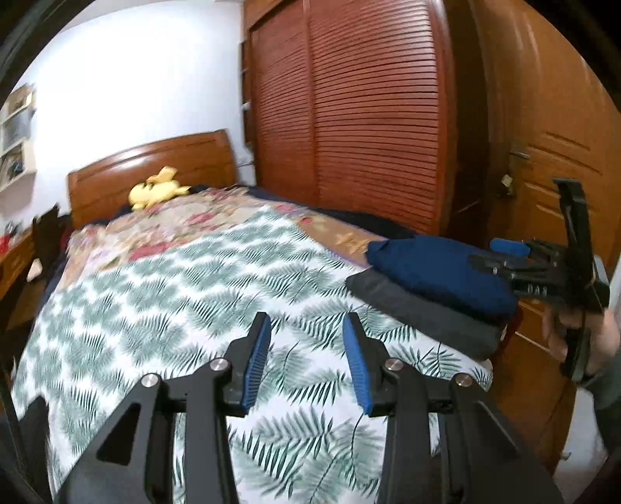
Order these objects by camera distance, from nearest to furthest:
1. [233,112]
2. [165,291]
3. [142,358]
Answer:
[142,358] → [165,291] → [233,112]

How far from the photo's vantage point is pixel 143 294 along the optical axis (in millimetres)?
612

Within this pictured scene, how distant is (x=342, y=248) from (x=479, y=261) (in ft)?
1.828

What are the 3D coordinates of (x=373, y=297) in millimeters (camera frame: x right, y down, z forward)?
(142, 87, 505)

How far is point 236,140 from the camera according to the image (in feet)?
6.199

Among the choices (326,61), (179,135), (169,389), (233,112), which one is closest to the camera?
(169,389)

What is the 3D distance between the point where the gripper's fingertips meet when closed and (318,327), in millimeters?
382

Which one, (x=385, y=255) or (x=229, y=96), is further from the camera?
(x=229, y=96)

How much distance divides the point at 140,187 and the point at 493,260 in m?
1.878

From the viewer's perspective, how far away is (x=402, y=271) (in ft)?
1.480

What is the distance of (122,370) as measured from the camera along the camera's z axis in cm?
36.2

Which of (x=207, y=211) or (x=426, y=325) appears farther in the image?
(x=207, y=211)

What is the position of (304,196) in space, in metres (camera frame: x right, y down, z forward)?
(-0.022, -0.354, 1.331)

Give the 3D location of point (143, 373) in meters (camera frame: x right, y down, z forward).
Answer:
(-0.346, 0.241, 0.368)

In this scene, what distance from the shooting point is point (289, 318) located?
52.3 cm

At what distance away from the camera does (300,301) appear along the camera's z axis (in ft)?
1.879

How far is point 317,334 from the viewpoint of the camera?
479mm

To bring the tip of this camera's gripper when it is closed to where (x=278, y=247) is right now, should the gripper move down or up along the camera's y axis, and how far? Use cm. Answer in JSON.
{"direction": "up", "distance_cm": 7.3}

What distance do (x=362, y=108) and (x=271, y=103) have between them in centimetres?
80.7

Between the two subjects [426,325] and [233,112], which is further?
[233,112]

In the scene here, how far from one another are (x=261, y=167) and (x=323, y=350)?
5.170 feet

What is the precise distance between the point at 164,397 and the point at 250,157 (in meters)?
2.256

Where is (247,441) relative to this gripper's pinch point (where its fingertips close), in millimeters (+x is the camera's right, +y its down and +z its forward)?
(-88, 231, 131)

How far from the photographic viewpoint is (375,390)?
2.81 inches

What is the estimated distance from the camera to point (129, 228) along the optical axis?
1169 millimetres

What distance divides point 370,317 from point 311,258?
0.302 meters

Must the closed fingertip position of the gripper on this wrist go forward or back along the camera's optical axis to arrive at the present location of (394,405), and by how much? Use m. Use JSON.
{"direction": "back", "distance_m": 0.067}
